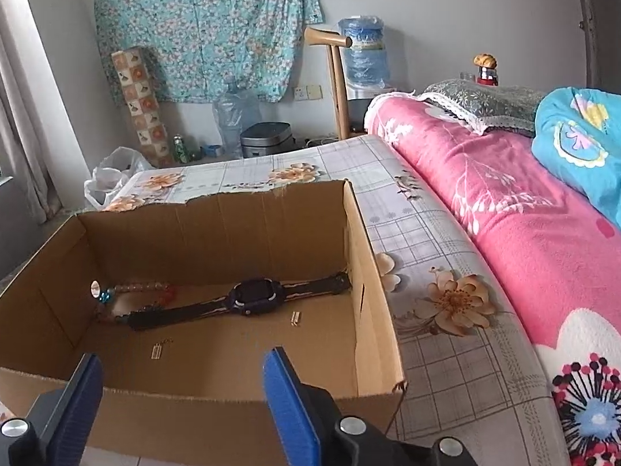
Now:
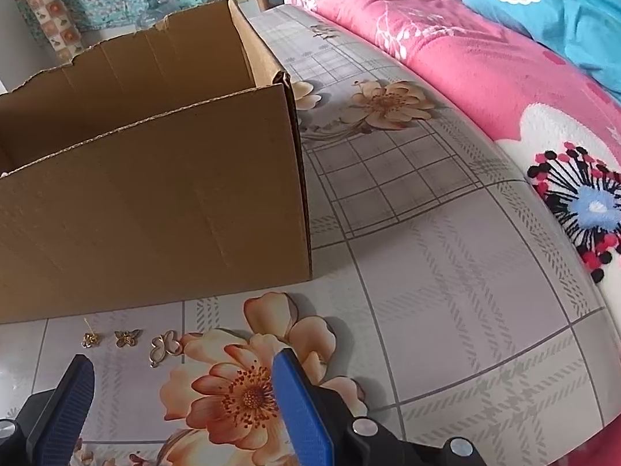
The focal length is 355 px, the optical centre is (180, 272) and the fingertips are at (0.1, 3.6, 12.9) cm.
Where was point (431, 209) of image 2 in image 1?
[467, 423]
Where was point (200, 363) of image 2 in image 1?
out of view
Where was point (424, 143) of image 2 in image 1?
[477, 354]
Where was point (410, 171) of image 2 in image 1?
[461, 383]
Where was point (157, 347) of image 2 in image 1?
out of view
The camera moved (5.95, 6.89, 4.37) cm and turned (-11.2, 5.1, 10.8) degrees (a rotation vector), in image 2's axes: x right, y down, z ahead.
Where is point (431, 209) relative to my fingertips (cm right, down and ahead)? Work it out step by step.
Same point in image 1: (467, 423)
Lens distortion: too large to triangulate
Estimated depth ~ 16.5 cm
Right of the camera ~ 14.4 cm
Down from the camera ~ -3.6 cm
Offset = (right, down, depth) - fingertips = (14.4, -3.6, 16.5) - (0.1, 3.6, 12.9) = (14.3, -7.2, 3.6) cm
Between the fingers? no
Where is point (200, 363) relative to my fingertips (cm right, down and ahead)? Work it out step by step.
Same point in image 1: out of view, so can't triangulate
Estimated depth ~ 17.6 cm
Right of the camera = (x - centre x) * depth / focal length = (200 - 180) * 17.6 / 355 = 1.0 cm
Down from the camera = (y - centre y) * depth / focal length = (363 - 272) * 17.6 / 355 = 4.5 cm
Offset = (right, down, depth) - fingertips = (1.0, 4.5, 17.6) - (0.1, 3.6, 12.9) = (0.9, 0.9, 4.7) cm
Between the fingers? no
